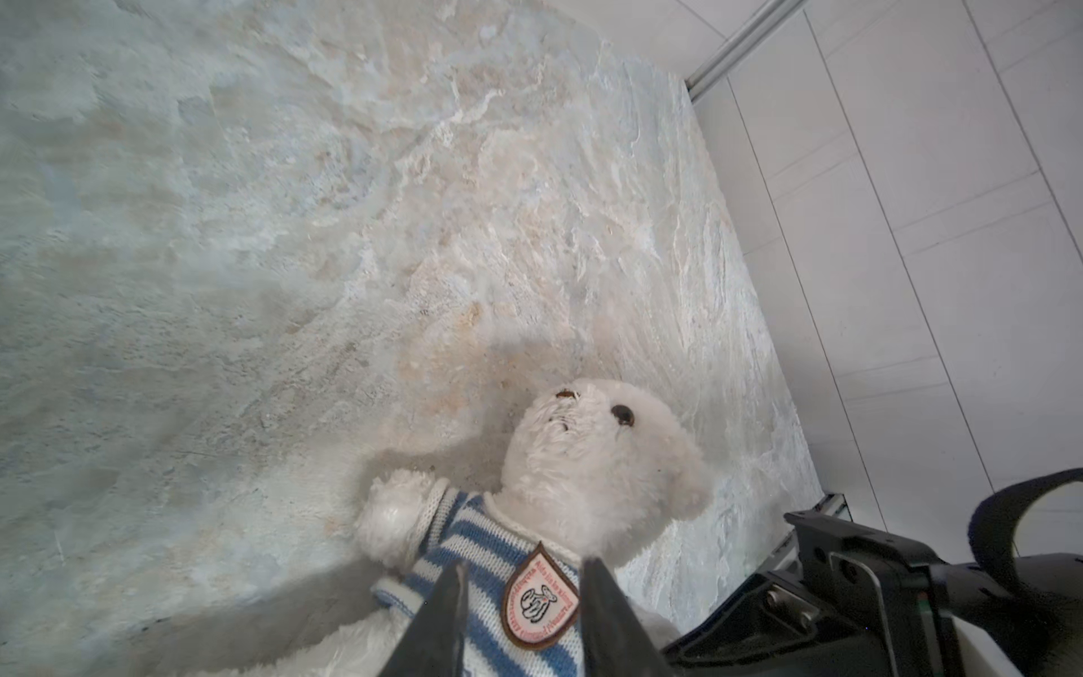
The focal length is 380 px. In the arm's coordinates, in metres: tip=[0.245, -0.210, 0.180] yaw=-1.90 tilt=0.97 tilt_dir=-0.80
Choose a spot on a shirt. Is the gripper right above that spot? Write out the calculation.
Shirt: pixel (469, 545)
Spot straight below the gripper: (363, 544)
Error right in the image ≈ 0.038 m
Error up in the image ≈ 0.001 m
Image right, in the arm's axes = (cos(yaw), sin(yaw)) = (cos(-1.90), sin(-1.90)) = (-0.323, -0.946)
Image up, in the arm's axes = (-sin(yaw), cos(yaw)) = (0.946, -0.323)
Move = error right × image right + error up × image up = 0.038 × (-0.323, -0.946) + 0.001 × (0.946, -0.323) = (-0.011, -0.036) m
Goal = tip + move = (0.245, -0.210) + (-0.011, -0.036) = (0.234, -0.246) m
Length of the move = √((-0.011)² + (-0.036)²) = 0.038 m
Lined up (within 0.02 m)? 0.038 ≥ 0.02, so no
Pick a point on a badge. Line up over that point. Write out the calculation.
Badge: pixel (542, 596)
Spot straight below the gripper: (363, 544)
Error right in the image ≈ 0.060 m
Error up in the image ≈ -0.019 m
Image right, in the arm's axes = (cos(yaw), sin(yaw)) = (cos(-1.90), sin(-1.90)) = (-0.323, -0.946)
Image up, in the arm's axes = (-sin(yaw), cos(yaw)) = (0.946, -0.323)
Move = error right × image right + error up × image up = 0.060 × (-0.323, -0.946) + (-0.019) × (0.946, -0.323) = (-0.037, -0.051) m
Goal = tip + move = (0.245, -0.210) + (-0.037, -0.051) = (0.208, -0.261) m
Length of the move = √((-0.037)² + (-0.051)²) = 0.063 m
Lined up already (within 0.02 m)? 0.063 ≥ 0.02, so no
